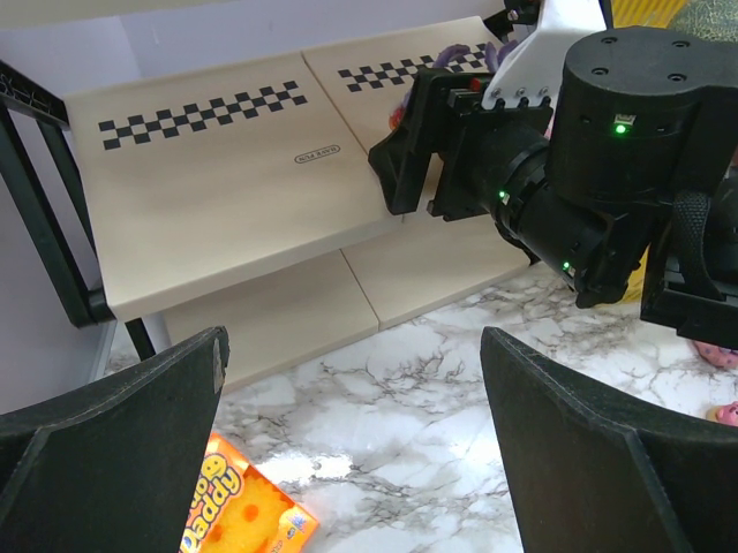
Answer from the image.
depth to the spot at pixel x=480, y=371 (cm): 55.0
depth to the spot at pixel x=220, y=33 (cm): 68.7
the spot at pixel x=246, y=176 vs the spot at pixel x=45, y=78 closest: spot at pixel x=246, y=176
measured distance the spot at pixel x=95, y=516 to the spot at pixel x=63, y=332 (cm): 49.2
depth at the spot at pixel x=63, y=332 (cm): 48.2
